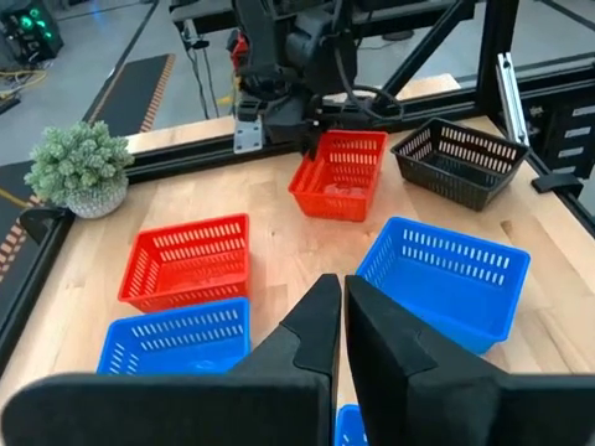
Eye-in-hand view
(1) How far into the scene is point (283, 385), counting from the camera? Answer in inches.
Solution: Roughly 1.4 in.
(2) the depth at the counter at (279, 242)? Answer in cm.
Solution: Maybe 55.2 cm.
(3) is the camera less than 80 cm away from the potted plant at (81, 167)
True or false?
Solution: true
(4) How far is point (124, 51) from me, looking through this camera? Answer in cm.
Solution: I'd estimate 403.9 cm.
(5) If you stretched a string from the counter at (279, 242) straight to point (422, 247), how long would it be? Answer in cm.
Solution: Estimated: 19.0 cm.
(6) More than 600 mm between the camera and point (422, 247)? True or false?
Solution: false
